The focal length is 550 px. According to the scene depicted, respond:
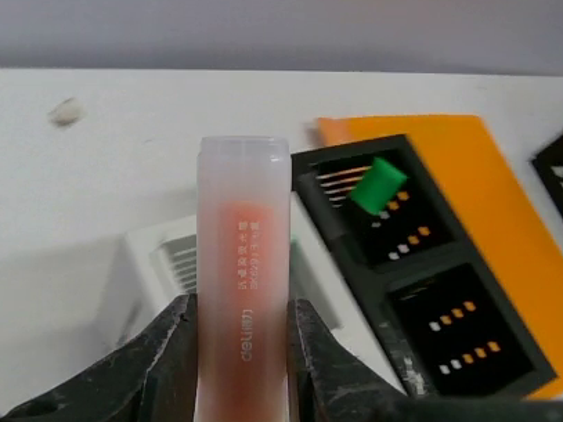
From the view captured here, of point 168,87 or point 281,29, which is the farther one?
point 281,29

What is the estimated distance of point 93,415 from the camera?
6.9 centimetres

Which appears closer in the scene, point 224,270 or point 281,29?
point 224,270

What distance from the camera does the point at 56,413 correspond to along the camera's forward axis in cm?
6.9

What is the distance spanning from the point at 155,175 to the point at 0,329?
17.3 centimetres

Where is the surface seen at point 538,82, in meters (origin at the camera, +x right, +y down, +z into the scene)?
(0.356, -0.177, 0.775)

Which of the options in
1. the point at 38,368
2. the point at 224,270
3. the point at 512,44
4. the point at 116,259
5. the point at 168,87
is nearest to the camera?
the point at 224,270

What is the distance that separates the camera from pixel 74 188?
41.7cm

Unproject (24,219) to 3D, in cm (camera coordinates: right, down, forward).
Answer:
(-18.8, 0.6, 38.9)

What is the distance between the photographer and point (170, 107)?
0.498 m

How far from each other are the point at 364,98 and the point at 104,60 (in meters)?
0.275

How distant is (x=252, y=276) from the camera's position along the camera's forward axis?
0.134m

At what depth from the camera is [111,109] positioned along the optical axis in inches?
18.53

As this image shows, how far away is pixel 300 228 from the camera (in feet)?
1.023

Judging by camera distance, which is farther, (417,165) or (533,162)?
(533,162)

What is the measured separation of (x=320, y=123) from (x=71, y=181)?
0.796 feet

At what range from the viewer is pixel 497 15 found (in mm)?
662

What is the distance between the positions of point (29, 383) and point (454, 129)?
0.509 metres

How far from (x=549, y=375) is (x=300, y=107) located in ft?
1.135

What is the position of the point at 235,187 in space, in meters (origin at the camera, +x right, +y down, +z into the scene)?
(-0.011, -0.006, 0.132)

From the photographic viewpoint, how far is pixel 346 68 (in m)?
0.644

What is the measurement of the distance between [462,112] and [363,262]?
0.417 metres

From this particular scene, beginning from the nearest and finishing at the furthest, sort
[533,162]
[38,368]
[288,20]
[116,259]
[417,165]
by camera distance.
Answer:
[116,259] → [38,368] → [417,165] → [288,20] → [533,162]
